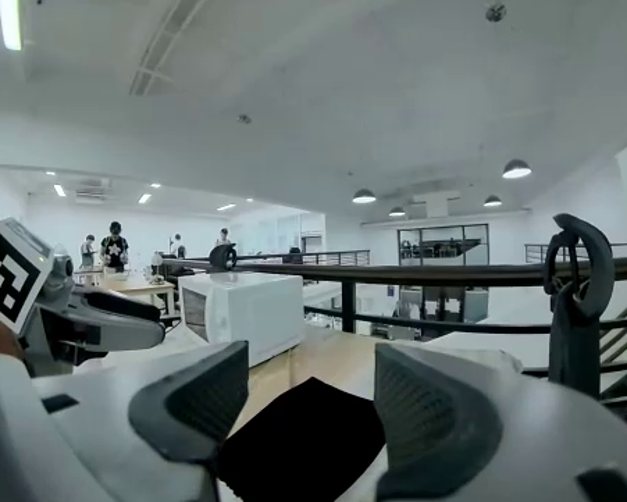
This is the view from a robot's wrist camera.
- Tell me the distance from the camera to the surface at (x=280, y=306). Round it. Use a full sentence.
- The surface at (x=280, y=306) lies at roughly 0.7 meters from the camera.
- How far are the surface at (x=478, y=203) and the surface at (x=171, y=70) from each other? Round it. Use a full sentence.
- The straight-line distance between the surface at (x=478, y=203) and the surface at (x=171, y=70) is 7.3 meters.
- For this image, determine the depth of the surface at (x=307, y=202). Round it. Use a full sentence.
- Seen from the camera, the surface at (x=307, y=202) lies at a depth of 4.9 meters.
- Need depth of the surface at (x=435, y=292) from the camera. Round it. Use a full sentence.
- The depth at the surface at (x=435, y=292) is 6.0 meters.
- How far is the surface at (x=306, y=49) from me, looking through this camera? Round it. Use a full sentence.
- The surface at (x=306, y=49) sits 1.9 meters from the camera.
- closer one? the surface at (x=171, y=70) / the surface at (x=184, y=127)
Use a full sentence.
- Of the surface at (x=171, y=70) and the surface at (x=184, y=127), the lower depth value goes to the surface at (x=171, y=70).
